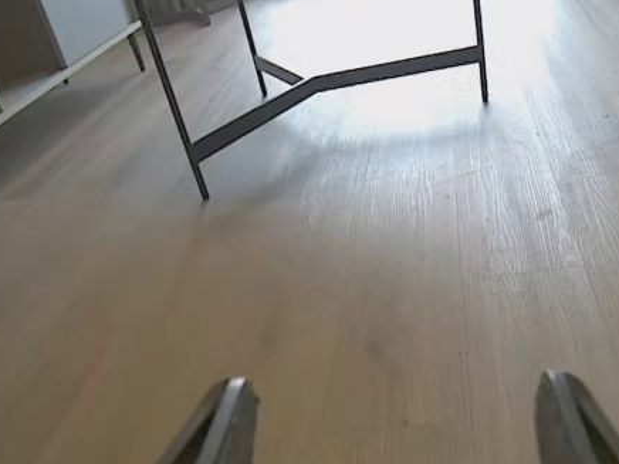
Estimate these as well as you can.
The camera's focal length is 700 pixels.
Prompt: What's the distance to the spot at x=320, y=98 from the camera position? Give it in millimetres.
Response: 1880 millimetres

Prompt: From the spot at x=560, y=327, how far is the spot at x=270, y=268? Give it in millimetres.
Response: 500 millimetres

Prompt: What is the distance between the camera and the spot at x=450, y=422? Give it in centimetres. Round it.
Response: 77 centimetres

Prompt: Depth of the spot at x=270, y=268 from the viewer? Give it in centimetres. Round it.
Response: 117 centimetres

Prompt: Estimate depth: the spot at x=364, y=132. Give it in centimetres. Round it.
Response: 161 centimetres

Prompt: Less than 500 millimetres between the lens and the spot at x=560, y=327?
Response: no

